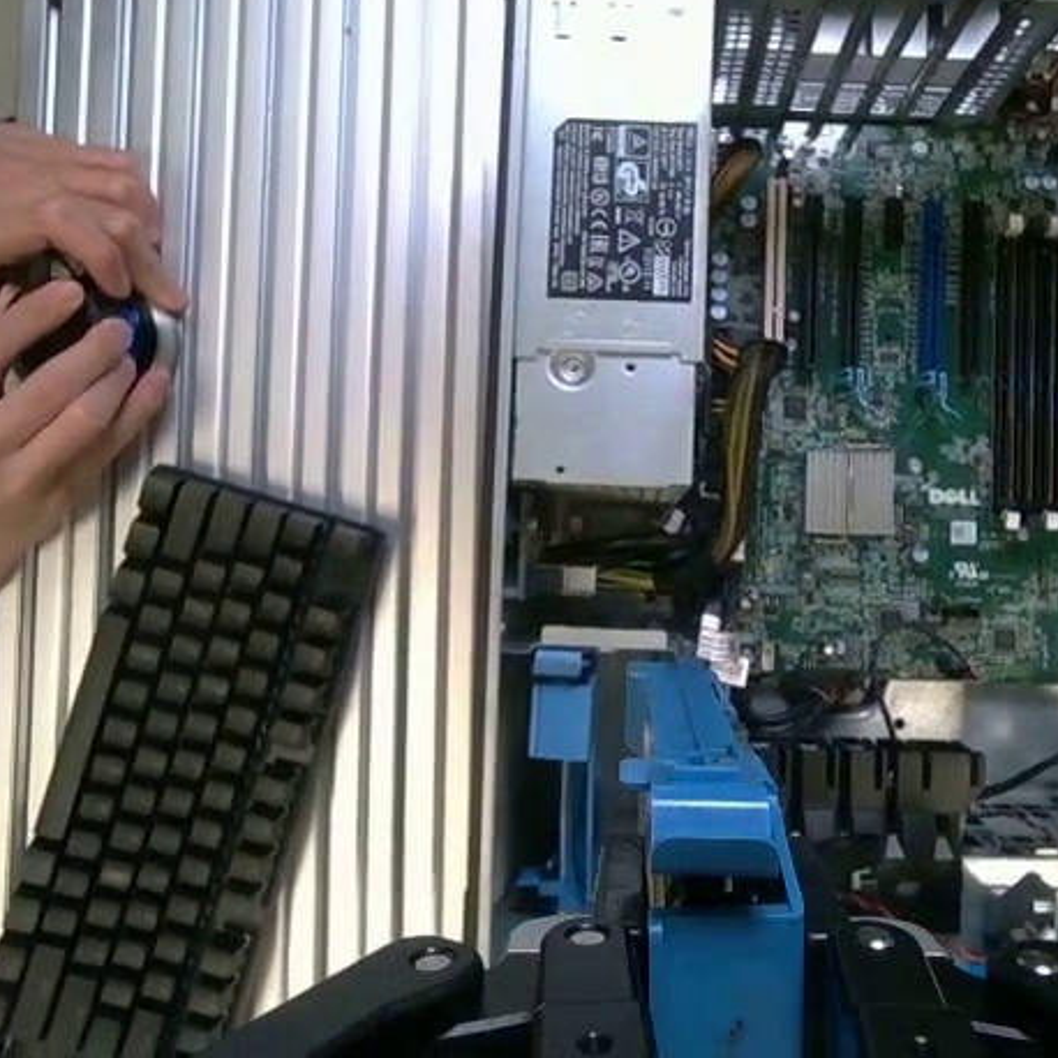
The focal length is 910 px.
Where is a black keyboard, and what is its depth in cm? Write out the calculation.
Pixel: (239, 590)
Opposite edges: (57, 755), (288, 831)
Size in pixels = √((288 - 57)² + (831 - 755)²) = 243 px
True size ≈ 12.2 cm
Distance = focal length · true size / size in pixels = 910 · 12.2 / 243 = 45.7 cm
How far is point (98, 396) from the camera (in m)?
0.432
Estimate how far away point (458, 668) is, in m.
0.488
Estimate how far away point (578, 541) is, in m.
0.390
